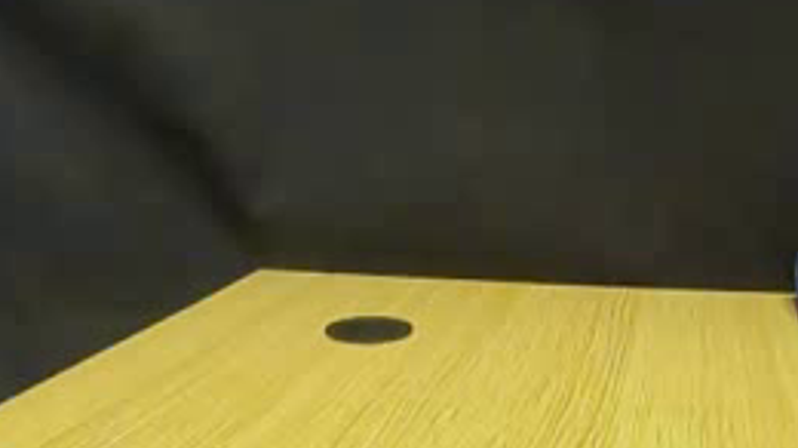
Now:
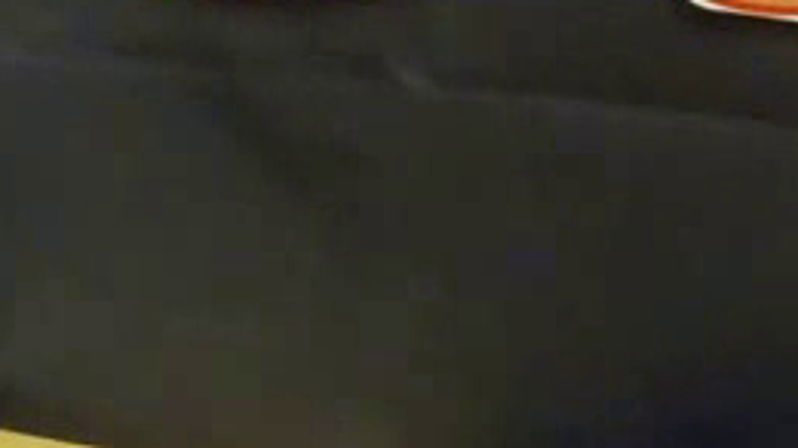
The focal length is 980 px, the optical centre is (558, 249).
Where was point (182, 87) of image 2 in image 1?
out of view
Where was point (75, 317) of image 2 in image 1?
[345, 141]
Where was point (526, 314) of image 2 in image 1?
out of view
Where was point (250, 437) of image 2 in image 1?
[538, 248]
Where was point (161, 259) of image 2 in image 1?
[435, 71]
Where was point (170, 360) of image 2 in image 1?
[451, 175]
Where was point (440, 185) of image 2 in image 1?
out of view
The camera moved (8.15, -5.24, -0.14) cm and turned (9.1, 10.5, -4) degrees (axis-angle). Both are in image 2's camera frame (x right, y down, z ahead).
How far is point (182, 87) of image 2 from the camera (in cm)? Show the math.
In image 1: out of view, so can't triangulate
Depth by eye ≈ 63.4 cm
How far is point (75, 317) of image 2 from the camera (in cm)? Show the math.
In image 1: (345, 141)
Lens distortion: too large to triangulate
Depth by eye ≈ 66.0 cm
